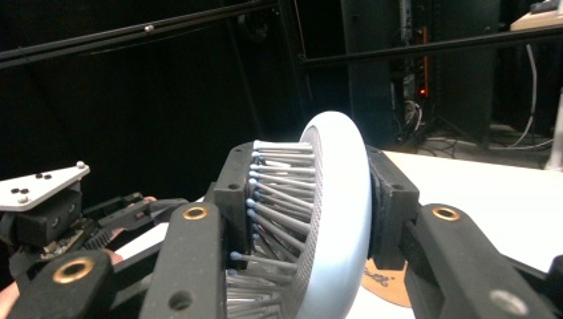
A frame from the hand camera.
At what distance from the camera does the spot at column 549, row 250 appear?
Seen from the camera, the spot at column 549, row 250 lies at a depth of 27.7 cm.
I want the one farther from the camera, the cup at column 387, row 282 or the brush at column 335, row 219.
Measured from the camera, the farther of the cup at column 387, row 282 and the brush at column 335, row 219 is the cup.
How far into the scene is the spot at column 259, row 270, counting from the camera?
Measured from the camera, the spot at column 259, row 270 is 8.4 cm away.
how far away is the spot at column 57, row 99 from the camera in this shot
The distance from the camera to the spot at column 57, row 99 is 89.5 cm.
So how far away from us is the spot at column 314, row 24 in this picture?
The distance from the camera to the spot at column 314, row 24 is 135.4 cm.
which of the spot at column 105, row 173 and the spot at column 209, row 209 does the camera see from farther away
Comparing the spot at column 105, row 173 with the spot at column 209, row 209, the object at greater depth is the spot at column 105, row 173.
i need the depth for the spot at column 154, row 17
From the lens, the spot at column 154, row 17 is about 105.3 cm away.
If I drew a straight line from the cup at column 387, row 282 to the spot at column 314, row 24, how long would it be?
Between the cup at column 387, row 282 and the spot at column 314, row 24, the distance is 133.4 cm.
